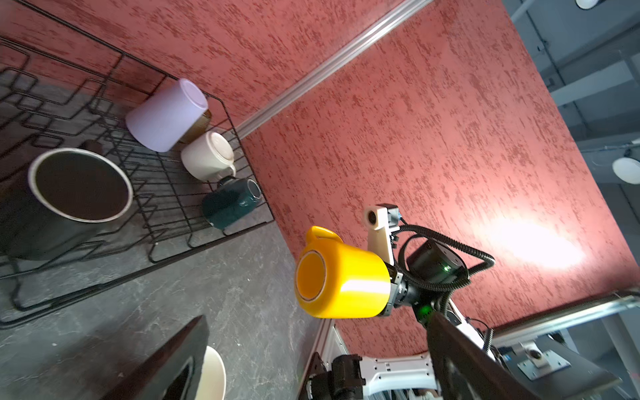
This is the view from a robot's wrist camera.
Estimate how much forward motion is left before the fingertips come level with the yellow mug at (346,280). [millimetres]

around 112 mm

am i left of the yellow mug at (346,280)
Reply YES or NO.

YES

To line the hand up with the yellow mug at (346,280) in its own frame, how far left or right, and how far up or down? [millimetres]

right: 32 mm, then down: 88 mm

